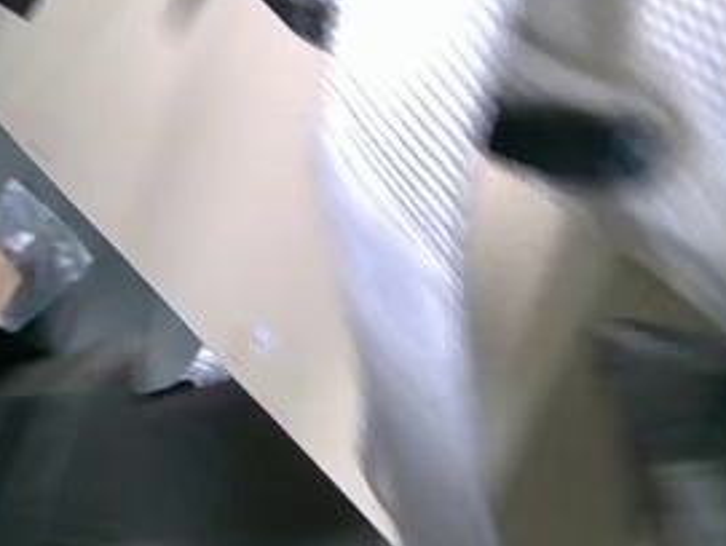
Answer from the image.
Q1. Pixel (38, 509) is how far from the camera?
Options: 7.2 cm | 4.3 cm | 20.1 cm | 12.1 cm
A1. 7.2 cm

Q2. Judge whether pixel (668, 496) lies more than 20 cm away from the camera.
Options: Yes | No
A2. No

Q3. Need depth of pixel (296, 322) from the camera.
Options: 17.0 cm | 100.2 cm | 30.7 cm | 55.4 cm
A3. 17.0 cm

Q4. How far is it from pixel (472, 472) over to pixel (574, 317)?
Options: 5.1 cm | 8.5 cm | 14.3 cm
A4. 5.1 cm

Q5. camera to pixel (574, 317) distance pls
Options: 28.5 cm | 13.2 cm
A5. 13.2 cm

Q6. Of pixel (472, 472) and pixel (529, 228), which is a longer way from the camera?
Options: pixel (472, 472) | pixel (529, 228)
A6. pixel (529, 228)

